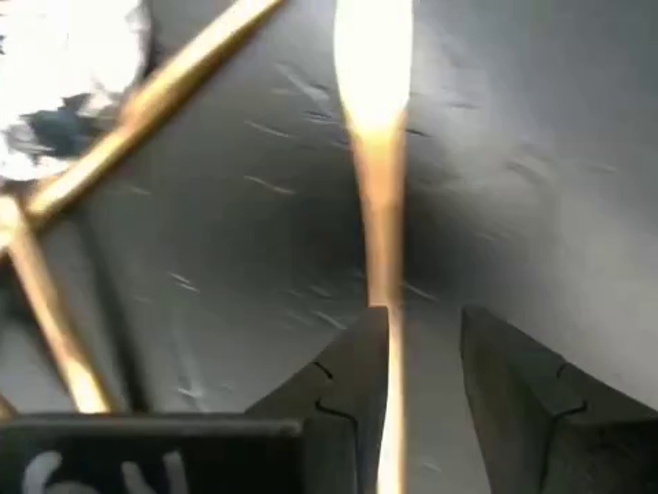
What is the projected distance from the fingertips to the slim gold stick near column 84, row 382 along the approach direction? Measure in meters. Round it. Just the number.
0.01

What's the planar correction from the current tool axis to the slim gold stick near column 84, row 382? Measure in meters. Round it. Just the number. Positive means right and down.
[-0.09, 0.02]

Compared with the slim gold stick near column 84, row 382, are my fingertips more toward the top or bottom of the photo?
top

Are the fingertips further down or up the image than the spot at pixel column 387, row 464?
up

